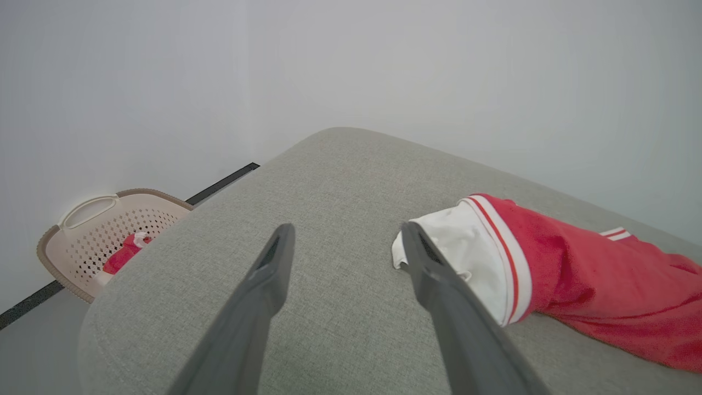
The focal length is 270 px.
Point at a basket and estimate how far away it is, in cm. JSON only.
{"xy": [81, 242], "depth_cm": 52.9}
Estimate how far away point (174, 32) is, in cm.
57.1
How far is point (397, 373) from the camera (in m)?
0.193
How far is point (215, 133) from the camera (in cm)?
78.6
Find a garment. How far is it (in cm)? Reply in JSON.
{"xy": [617, 288], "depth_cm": 19.2}
